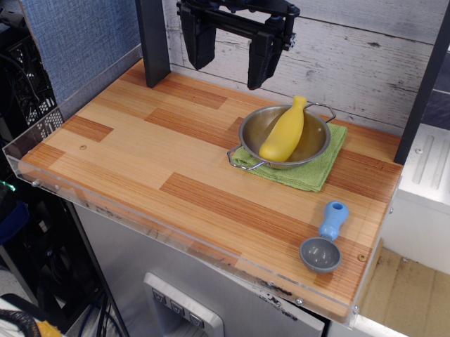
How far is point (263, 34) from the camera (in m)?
0.295
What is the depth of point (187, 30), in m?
0.332
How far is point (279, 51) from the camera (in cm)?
32.4
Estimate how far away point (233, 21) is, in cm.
31.3
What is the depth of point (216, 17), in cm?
32.0
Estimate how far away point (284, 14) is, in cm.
28.4
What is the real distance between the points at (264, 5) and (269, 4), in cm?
0.5
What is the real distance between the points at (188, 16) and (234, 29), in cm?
3.7
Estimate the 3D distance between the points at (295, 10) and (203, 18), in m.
0.077
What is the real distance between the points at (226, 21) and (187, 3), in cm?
3.4
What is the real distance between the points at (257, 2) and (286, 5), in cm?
2.0
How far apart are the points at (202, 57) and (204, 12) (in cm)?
3.9
